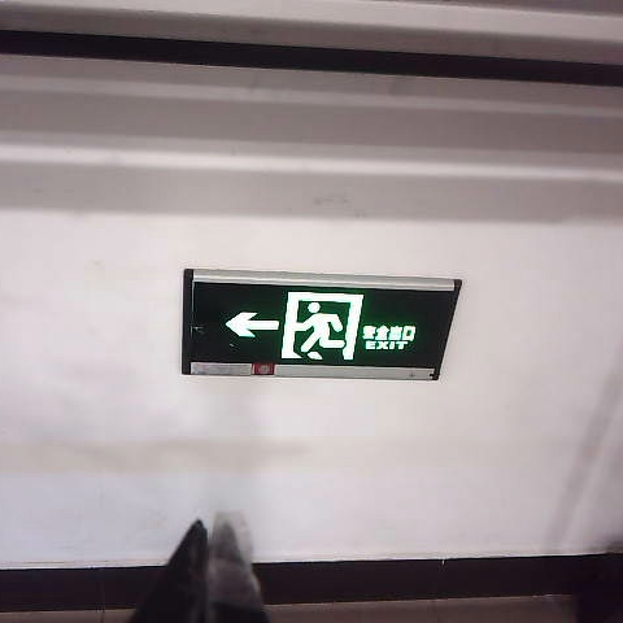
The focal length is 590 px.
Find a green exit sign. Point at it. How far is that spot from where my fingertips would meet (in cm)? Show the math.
Where the fingertips would meet: pixel (202, 539), depth ≈ 9.6 cm
Green exit sign: pixel (252, 323), depth ≈ 81.0 cm
Ahead = object depth - fingertip depth = 81.0 - 9.6 = 71.4 cm
Right of the fingertips ≈ 0.1 cm
Down from the fingertips ≈ -1.7 cm
Distance = √(ahead² + right² + down²) = √(71.4² + 0.1² + (-1.7)²) = 71.4 cm
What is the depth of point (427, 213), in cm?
76.2
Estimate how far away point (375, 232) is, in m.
0.769
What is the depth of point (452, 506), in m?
1.021
